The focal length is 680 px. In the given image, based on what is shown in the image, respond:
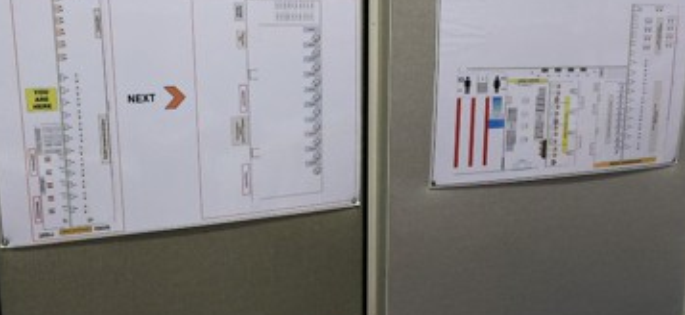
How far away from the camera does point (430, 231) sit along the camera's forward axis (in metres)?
1.83

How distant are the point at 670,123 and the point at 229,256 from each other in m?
1.44

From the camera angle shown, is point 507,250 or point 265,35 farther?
point 507,250

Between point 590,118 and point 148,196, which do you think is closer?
point 148,196

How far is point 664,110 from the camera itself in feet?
7.05

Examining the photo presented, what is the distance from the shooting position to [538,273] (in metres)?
2.04

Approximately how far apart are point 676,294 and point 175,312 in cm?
170

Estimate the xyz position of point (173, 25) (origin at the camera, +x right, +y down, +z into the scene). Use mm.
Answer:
(-359, -276, 1419)

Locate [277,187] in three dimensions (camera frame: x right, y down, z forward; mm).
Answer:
(-159, 71, 1611)

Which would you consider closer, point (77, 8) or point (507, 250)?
point (77, 8)

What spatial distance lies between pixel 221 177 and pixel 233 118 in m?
0.14

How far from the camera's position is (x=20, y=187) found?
1.32m

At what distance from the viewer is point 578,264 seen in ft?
6.94

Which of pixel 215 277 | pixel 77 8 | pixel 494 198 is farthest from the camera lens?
pixel 494 198

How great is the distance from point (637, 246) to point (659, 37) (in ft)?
2.14

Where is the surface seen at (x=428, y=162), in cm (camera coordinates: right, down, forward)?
(22, 1, 179)

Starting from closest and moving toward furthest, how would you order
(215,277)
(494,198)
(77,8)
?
(77,8) → (215,277) → (494,198)

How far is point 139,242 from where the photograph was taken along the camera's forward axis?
1.47 meters

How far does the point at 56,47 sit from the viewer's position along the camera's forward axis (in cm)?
131

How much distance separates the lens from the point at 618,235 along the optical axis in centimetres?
218

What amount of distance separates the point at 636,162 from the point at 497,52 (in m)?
0.64

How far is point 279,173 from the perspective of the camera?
63.3 inches

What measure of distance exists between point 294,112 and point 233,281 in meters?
0.43
